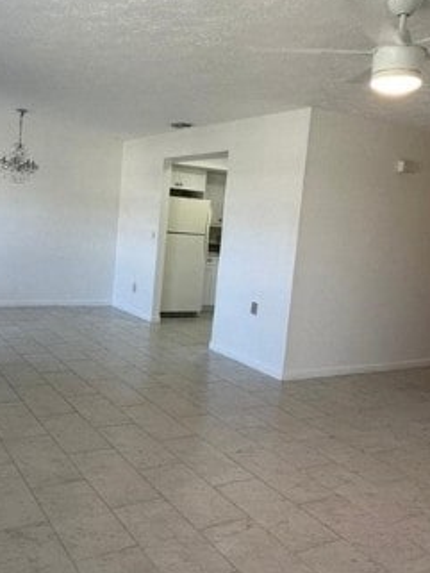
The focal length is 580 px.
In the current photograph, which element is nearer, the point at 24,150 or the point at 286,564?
the point at 286,564

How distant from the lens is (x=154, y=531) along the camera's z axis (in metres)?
2.53

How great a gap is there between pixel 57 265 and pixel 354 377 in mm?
3933

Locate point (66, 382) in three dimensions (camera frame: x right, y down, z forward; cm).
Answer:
(-119, 76, 446)

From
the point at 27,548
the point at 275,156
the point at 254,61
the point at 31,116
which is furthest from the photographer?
the point at 31,116

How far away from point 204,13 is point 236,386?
2.99 metres

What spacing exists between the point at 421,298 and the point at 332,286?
4.07 ft

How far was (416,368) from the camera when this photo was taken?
612 centimetres

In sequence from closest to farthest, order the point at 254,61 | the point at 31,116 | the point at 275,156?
the point at 254,61 → the point at 275,156 → the point at 31,116

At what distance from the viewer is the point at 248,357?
550 cm

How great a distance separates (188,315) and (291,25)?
5169 millimetres

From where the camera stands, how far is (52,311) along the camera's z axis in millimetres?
7131

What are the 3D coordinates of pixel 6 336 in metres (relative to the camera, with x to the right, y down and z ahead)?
(-2.15, 0.51, 5.69)

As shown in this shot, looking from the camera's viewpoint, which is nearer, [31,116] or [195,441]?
[195,441]

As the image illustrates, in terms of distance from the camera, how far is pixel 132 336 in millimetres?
6278

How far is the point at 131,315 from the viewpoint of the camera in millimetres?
7401

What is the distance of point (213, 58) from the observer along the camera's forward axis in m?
3.48

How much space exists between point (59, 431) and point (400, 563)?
1.99 m

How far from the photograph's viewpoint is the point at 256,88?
13.9ft

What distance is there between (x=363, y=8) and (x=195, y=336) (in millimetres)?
4440

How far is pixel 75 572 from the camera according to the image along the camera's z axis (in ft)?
7.14

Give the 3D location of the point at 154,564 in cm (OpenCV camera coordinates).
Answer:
(-25, 110, 229)

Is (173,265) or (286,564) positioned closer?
(286,564)
